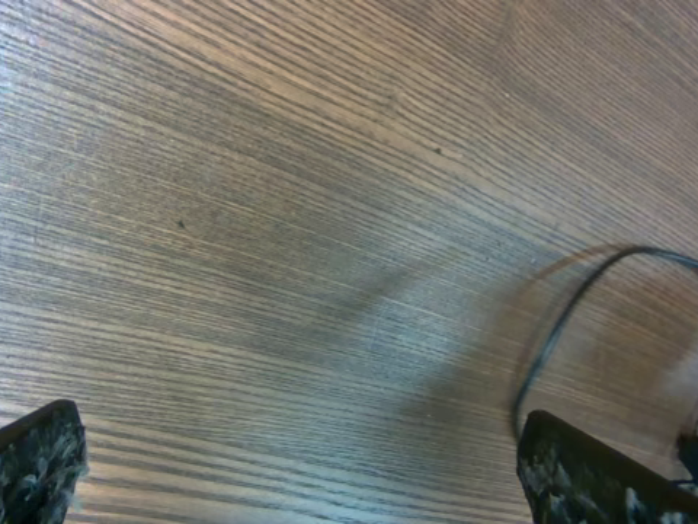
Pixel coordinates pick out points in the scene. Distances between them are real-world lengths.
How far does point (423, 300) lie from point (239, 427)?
9.0 centimetres

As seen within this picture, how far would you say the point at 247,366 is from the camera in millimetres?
171

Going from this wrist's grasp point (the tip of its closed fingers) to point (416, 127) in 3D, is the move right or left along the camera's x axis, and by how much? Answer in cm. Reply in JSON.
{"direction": "right", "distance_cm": 3.5}

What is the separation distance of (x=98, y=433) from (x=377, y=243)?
120mm

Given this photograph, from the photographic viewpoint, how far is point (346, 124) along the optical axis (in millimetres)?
171

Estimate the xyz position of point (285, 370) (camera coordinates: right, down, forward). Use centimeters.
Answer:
(-2.4, 4.1, 17.8)

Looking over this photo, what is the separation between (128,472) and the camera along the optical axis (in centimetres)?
15.9

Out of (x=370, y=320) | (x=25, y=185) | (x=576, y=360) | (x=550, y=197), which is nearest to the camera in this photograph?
(x=25, y=185)

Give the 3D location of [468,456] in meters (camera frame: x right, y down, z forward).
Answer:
(0.057, 0.093, 0.230)

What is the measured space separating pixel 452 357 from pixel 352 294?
61 mm

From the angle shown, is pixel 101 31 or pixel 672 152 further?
pixel 672 152

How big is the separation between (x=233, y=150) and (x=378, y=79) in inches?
2.38

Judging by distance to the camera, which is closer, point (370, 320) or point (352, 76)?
point (352, 76)

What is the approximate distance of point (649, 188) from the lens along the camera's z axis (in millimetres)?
250

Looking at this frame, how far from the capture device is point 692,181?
10.39 inches

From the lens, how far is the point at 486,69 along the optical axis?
19.3 centimetres

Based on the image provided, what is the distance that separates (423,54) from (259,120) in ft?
0.228

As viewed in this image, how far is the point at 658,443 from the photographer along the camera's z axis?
0.975 feet

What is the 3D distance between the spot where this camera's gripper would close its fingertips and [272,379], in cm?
8.5

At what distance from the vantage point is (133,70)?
0.137 meters

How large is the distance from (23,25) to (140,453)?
0.139m

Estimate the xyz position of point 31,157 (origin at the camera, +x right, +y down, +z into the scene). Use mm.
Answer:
(-93, -30, 129)

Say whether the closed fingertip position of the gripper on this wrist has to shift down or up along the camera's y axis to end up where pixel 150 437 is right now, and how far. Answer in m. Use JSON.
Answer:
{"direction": "down", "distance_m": 0.028}

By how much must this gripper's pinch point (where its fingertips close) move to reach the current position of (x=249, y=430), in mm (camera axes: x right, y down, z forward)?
(-29, 30, 82)

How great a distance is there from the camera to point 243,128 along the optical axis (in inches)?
6.11

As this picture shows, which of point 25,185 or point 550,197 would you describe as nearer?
point 25,185

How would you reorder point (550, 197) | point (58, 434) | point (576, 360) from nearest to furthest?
point (58, 434), point (550, 197), point (576, 360)
